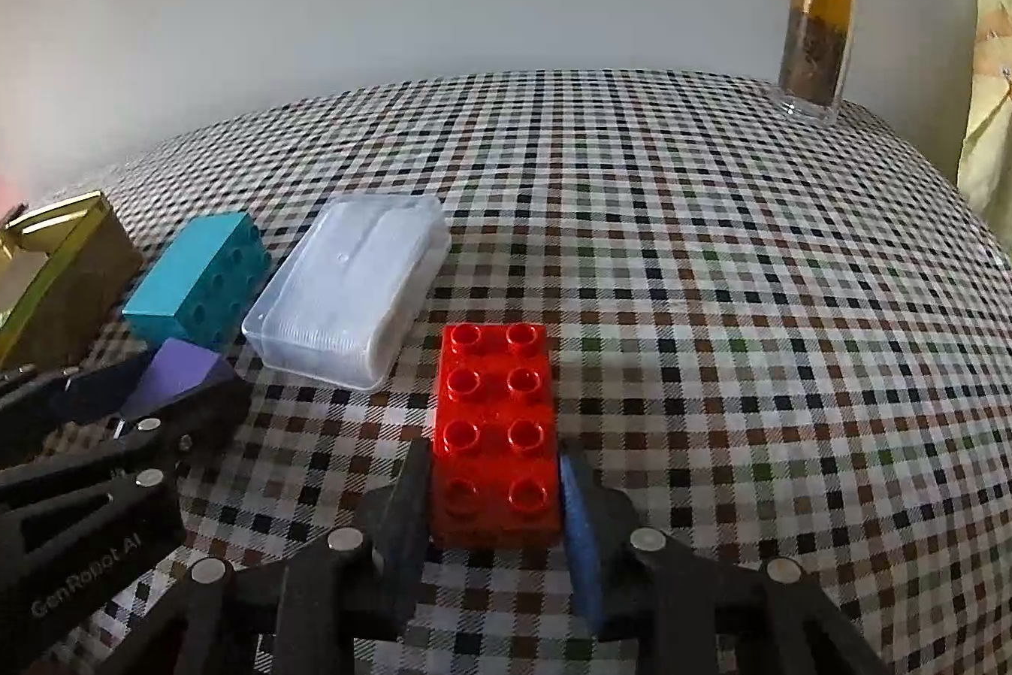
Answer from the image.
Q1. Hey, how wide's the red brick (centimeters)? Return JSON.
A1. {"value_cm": 3.1}

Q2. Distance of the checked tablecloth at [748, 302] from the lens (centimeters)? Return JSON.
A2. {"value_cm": 15.9}

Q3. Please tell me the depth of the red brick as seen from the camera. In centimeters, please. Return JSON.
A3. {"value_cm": 11.3}

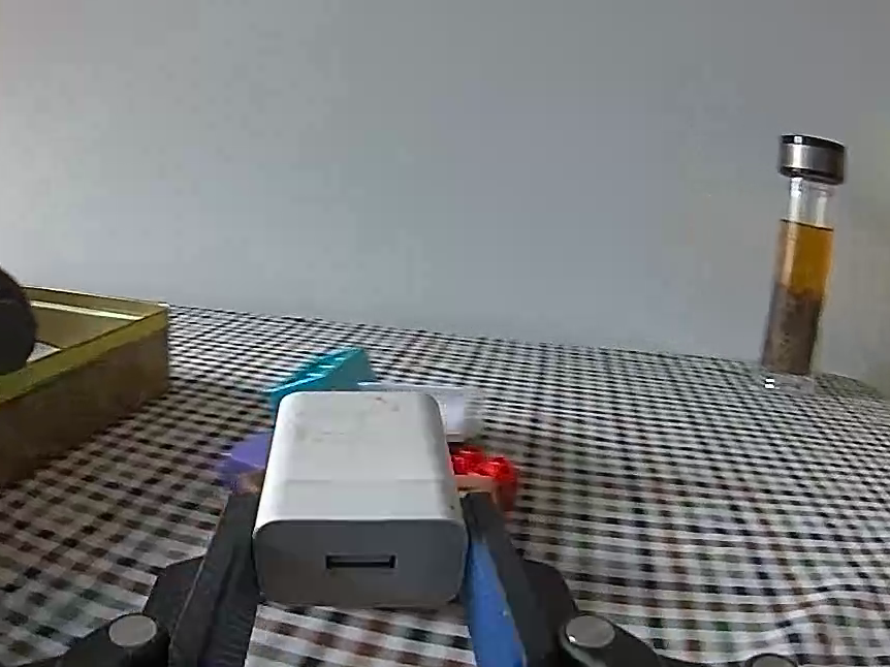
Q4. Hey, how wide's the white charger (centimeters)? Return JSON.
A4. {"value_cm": 3.4}

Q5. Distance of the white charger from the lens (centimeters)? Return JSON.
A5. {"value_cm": 10.8}

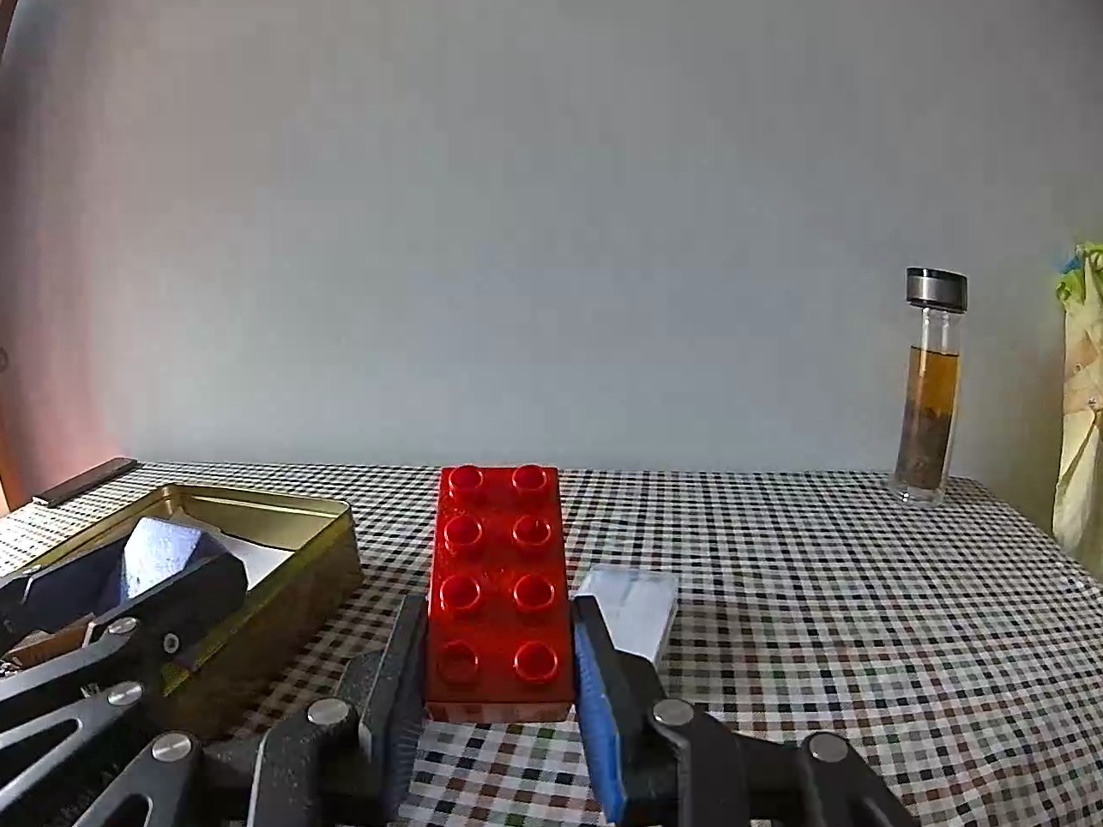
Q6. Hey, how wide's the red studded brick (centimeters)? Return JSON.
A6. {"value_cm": 3.0}

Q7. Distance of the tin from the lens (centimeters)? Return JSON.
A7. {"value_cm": 25.3}

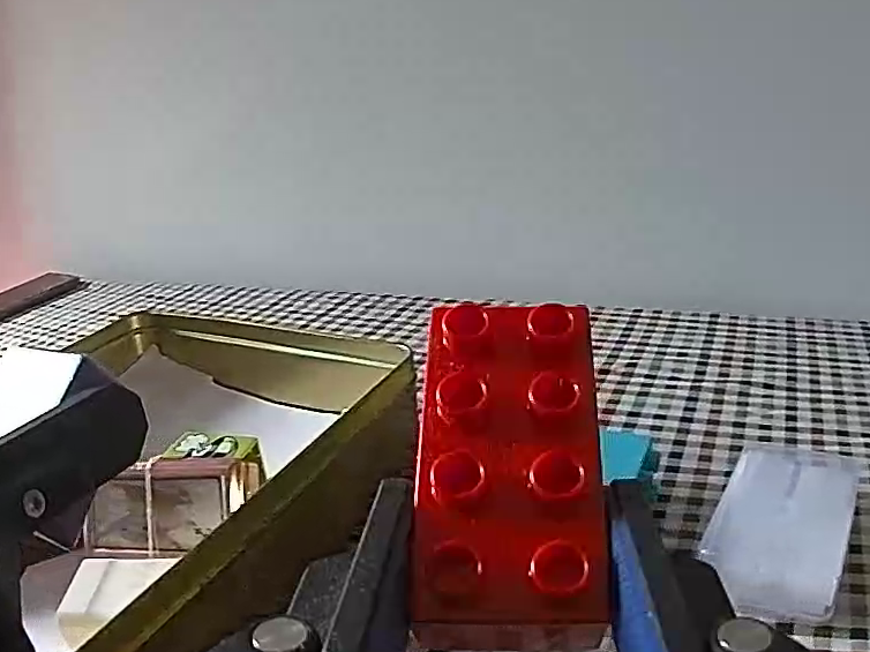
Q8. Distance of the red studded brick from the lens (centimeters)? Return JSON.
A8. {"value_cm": 11.2}

